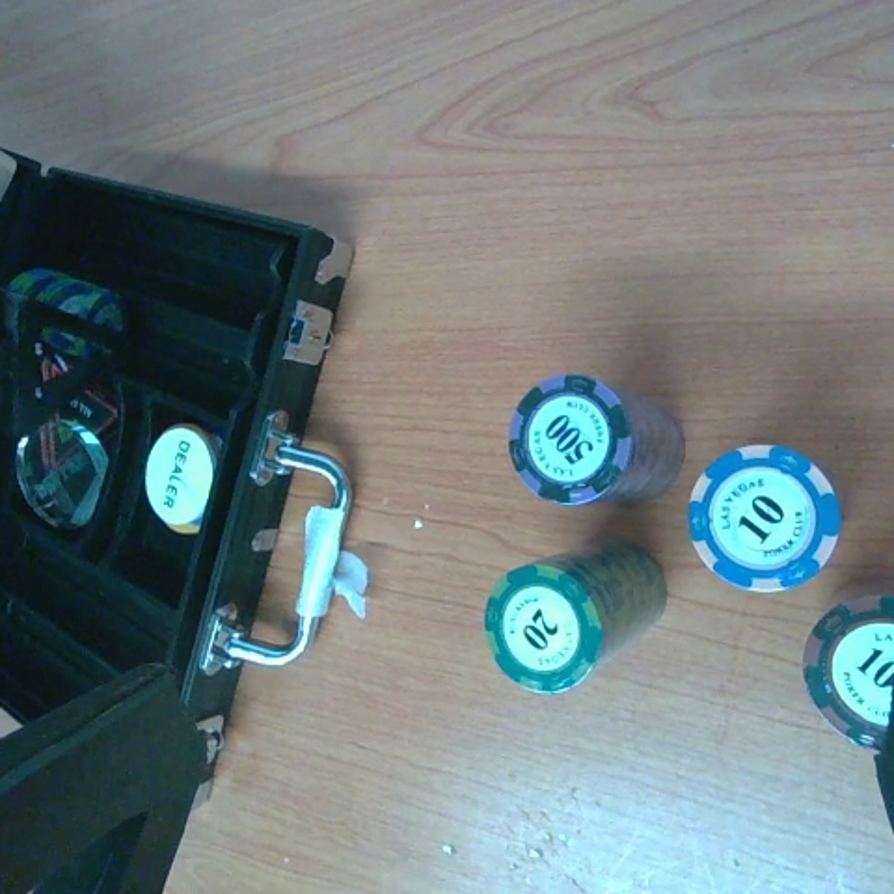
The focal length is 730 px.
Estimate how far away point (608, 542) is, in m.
0.279
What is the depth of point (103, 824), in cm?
7.7
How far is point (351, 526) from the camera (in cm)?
34.2
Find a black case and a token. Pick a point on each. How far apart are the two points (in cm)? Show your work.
Black case: pixel (45, 613), depth ≈ 40.4 cm
Token: pixel (764, 507), depth ≈ 19.8 cm
Gap in the image plane ≈ 34.3 cm
Depth gap = 40.4 − 19.8 = 20.6 cm
Distance = √(gap in the image plane² + depth gap²) = √(34.3² + 20.6²) = 40.0 cm
